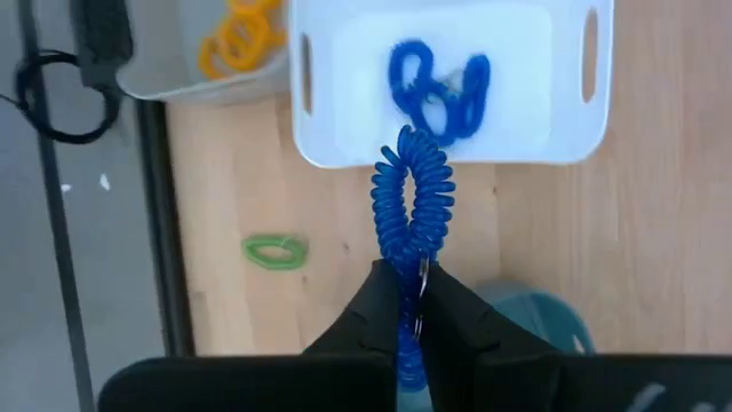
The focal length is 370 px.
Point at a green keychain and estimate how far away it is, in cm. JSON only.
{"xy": [288, 244], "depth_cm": 33.4}
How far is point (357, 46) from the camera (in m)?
0.31
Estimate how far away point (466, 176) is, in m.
0.31
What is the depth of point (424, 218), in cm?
10.2
